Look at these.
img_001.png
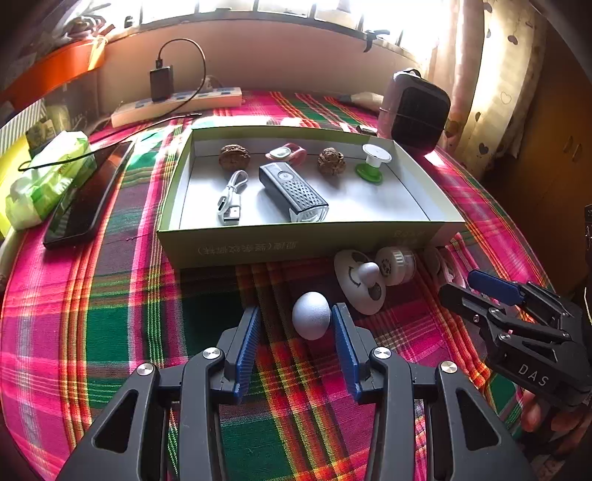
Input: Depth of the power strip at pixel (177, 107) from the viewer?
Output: 294 mm
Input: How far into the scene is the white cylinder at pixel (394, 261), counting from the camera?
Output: 136 mm
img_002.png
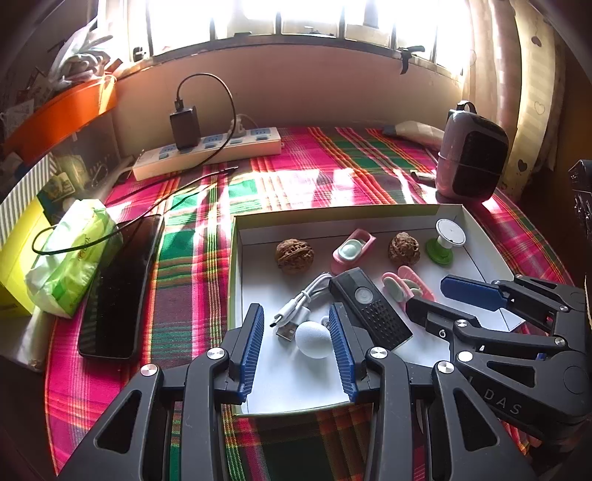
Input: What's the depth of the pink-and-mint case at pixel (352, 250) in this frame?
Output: 171 mm
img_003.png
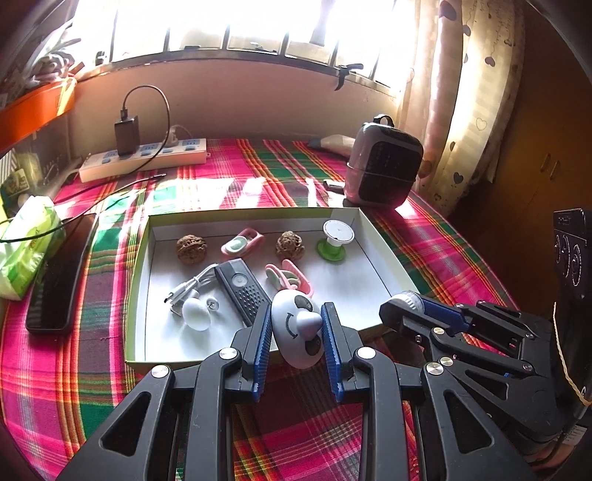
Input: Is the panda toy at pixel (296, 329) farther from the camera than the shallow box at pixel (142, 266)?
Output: nope
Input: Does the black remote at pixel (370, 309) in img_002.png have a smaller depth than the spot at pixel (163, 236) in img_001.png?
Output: nope
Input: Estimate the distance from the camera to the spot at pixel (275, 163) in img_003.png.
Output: 403 mm
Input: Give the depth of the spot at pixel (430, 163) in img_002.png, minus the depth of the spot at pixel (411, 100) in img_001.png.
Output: 109 mm
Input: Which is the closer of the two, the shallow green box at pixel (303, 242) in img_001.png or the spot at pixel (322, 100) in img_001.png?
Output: the shallow green box at pixel (303, 242) in img_001.png
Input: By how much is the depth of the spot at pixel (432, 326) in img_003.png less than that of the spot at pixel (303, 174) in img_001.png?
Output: 105 mm
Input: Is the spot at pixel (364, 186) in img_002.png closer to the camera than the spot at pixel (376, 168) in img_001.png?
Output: nope
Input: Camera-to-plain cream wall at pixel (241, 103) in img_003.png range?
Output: 441 mm
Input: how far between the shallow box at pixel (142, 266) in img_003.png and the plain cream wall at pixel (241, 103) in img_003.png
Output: 454 mm
